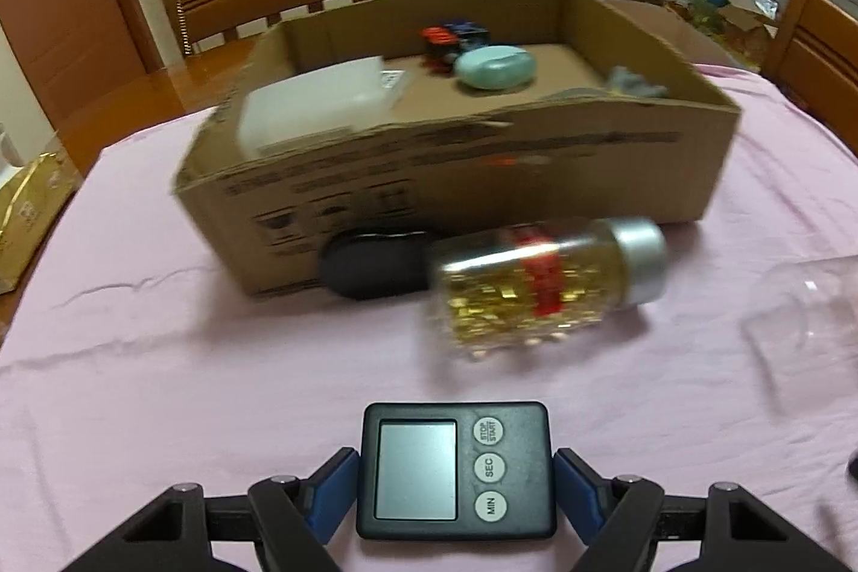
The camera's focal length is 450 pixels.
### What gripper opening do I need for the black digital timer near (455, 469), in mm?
approx. 63mm

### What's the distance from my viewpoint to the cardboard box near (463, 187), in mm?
approx. 178mm

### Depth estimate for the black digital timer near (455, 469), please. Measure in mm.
approx. 143mm

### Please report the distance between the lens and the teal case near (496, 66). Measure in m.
approx. 0.265m

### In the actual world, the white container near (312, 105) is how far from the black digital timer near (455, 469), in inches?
approx. 7.7in

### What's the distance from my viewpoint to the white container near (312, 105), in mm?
approx. 205mm

